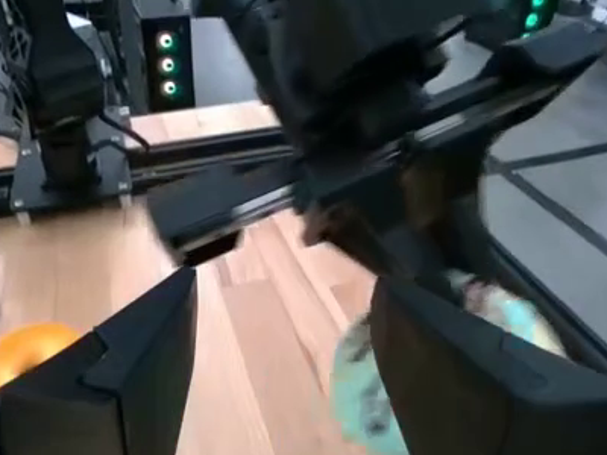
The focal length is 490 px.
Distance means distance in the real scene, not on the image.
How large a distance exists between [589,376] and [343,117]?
133mm

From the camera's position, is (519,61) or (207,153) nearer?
(519,61)

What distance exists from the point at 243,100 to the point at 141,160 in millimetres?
2228

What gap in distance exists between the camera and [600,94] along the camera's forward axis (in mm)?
2844

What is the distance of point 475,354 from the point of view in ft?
0.237

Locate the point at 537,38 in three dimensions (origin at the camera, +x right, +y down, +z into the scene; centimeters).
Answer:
(8.7, -7.1, 19.3)

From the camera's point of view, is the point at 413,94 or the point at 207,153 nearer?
the point at 413,94

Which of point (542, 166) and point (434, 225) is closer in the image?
point (434, 225)

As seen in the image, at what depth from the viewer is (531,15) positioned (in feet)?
10.194

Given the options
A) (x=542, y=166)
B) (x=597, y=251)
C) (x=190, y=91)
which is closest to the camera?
(x=597, y=251)

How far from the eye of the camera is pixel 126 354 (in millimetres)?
65

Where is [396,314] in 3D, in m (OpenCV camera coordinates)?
(0.017, 0.016, 0.093)

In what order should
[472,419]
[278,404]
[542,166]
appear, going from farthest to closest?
[542,166]
[278,404]
[472,419]

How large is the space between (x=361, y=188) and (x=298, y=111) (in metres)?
0.040

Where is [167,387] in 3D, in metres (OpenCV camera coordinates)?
(-0.022, 0.026, 0.078)

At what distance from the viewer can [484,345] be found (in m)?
0.075

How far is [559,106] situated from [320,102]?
2.913 metres

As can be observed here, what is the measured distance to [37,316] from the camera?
15.63 inches

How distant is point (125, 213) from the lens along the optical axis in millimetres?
512

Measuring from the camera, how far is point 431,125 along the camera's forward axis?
18.9cm

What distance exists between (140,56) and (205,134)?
1836 mm

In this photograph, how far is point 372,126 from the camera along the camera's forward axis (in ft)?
0.588
